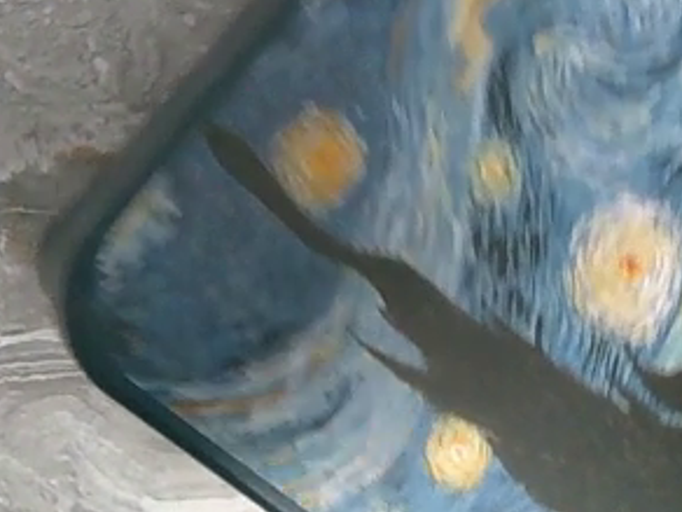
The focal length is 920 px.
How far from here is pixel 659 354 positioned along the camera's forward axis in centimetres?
14.8

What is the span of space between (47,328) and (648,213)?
116 mm

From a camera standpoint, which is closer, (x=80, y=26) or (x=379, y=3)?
(x=379, y=3)

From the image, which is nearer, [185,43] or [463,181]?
[463,181]

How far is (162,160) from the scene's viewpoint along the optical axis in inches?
4.61

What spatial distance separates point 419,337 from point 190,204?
38mm

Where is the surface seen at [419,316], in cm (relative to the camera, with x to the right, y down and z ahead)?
(1.1, 0.8, 13.1)

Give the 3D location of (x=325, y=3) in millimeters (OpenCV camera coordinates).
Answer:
(-2, -34, 123)

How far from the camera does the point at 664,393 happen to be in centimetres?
14.8

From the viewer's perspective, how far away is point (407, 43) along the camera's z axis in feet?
0.42

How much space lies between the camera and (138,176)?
11.7cm

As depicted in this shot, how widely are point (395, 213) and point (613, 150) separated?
0.04 metres

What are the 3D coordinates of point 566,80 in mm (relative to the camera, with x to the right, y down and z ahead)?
(35, -27, 138)

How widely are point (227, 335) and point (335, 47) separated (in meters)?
0.04

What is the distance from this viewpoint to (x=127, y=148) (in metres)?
0.19

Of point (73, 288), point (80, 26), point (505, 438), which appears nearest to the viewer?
point (73, 288)

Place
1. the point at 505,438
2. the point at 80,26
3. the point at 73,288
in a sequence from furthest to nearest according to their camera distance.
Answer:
1. the point at 80,26
2. the point at 505,438
3. the point at 73,288

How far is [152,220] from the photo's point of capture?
117mm

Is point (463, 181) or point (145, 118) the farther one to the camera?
point (145, 118)

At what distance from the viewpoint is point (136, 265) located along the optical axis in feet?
0.38

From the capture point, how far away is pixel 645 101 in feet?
0.47
